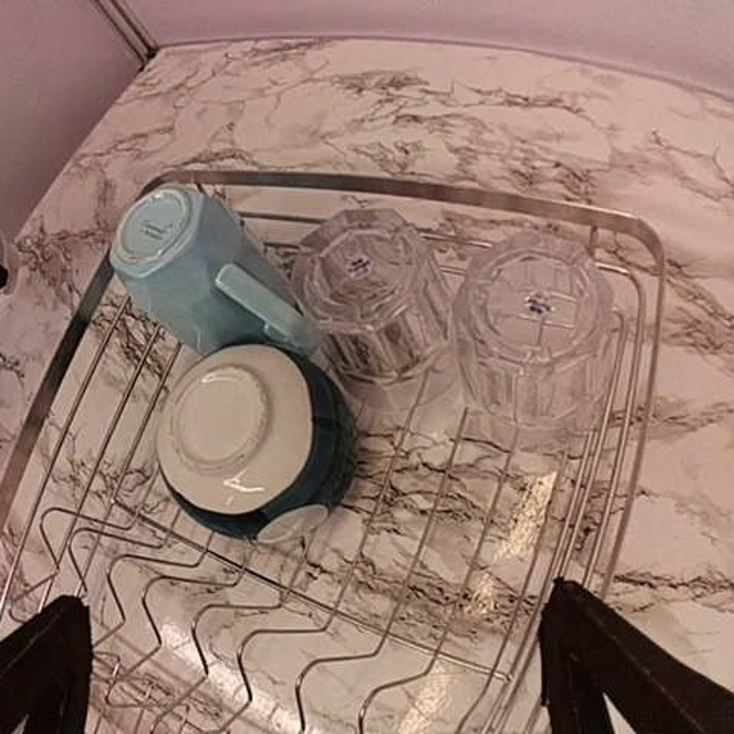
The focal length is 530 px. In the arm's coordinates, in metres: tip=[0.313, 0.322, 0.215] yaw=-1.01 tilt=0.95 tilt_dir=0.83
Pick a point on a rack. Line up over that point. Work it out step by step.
Rack: at (392, 620)
Going straight down, the gripper lands at: (441, 604)
Offset right in the image ≈ -0.029 m
Offset up in the image ≈ -0.007 m
Image right, in the arm's axes = (cos(yaw), sin(yaw)) = (cos(-1.01), sin(-1.01)) = (0.532, -0.847)
Image up, in the arm's axes = (-sin(yaw), cos(yaw)) = (0.847, 0.532)
Move = offset right * image right + offset up * image up = -0.029 * (0.532, -0.847) + (-0.007) * (0.847, 0.532) = (-0.021, 0.021) m
Target = tip + move = (0.313, 0.322) + (-0.021, 0.021) = (0.292, 0.343) m
Distance to move = sqrt((-0.021)^2 + 0.021^2) = 0.030 m
Lined up before the move (within 0.02 m)? 0.030 >= 0.02, so no
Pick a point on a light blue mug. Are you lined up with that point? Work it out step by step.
Light blue mug: at (188, 263)
Going straight down, the gripper lands at: (441, 604)
Offset right in the image ≈ -0.093 m
Offset up in the image ≈ 0.164 m
Image right, in the arm's axes = (cos(yaw), sin(yaw)) = (cos(-1.01), sin(-1.01)) = (0.532, -0.847)
Image up, in the arm's axes = (-sin(yaw), cos(yaw)) = (0.847, 0.532)
Move = offset right * image right + offset up * image up = -0.093 * (0.532, -0.847) + 0.164 * (0.847, 0.532) = (0.089, 0.166) m
Target = tip + move = (0.313, 0.322) + (0.089, 0.166) = (0.402, 0.488) m
Distance to move = sqrt(0.089^2 + 0.166^2) = 0.188 m
Lined up (within 0.02 m)? 0.188 >= 0.02, so no
